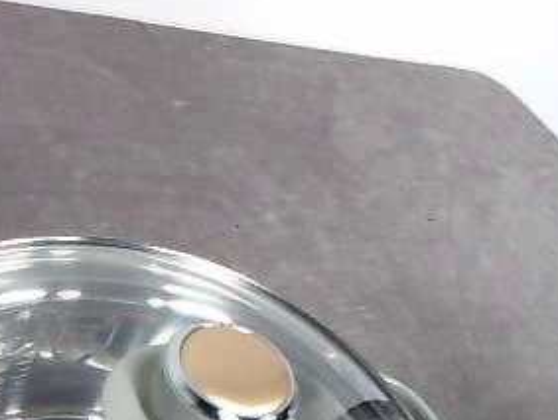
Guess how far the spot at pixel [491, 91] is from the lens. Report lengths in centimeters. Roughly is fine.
118 centimeters
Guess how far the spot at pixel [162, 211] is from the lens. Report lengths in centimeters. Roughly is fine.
66 centimeters
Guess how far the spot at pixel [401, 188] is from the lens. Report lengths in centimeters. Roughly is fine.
86 centimeters
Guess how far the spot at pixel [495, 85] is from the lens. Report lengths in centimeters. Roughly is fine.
120 centimeters
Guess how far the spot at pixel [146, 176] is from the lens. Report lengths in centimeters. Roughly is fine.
69 centimeters
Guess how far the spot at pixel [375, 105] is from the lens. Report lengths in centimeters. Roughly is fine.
98 centimeters
